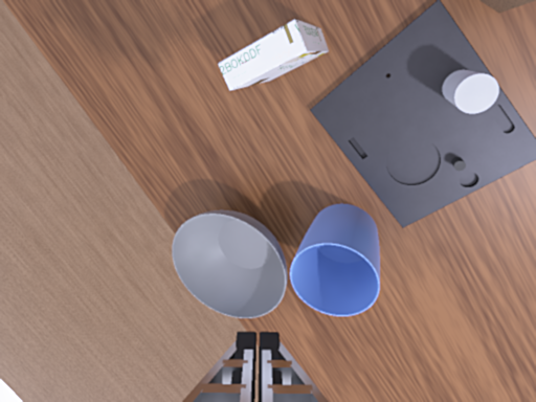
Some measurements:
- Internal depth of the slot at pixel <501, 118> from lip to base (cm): 0.4 centimetres
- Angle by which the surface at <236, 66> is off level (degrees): 0°
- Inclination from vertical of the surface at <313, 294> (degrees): 0°
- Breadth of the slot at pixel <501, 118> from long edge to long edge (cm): 0.9 centimetres
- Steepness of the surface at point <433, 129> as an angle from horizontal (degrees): 0°
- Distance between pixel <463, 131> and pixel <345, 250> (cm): 17.1 centimetres
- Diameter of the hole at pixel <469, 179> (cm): 1.6 centimetres
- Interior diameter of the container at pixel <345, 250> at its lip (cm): 7.9 centimetres
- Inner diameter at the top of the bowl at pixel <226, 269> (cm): 14.3 centimetres
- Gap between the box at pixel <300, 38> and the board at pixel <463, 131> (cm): 3.0 centimetres
